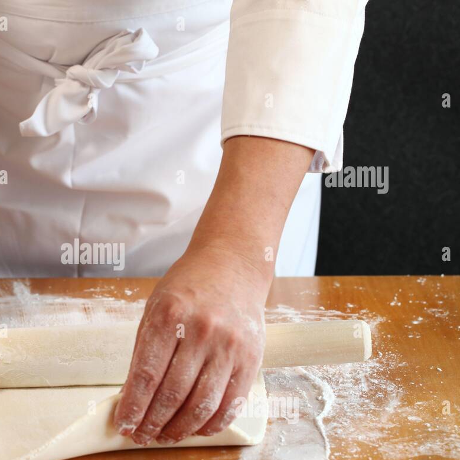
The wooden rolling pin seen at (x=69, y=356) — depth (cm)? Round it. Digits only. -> 103
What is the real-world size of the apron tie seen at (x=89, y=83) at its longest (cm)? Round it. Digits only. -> 16
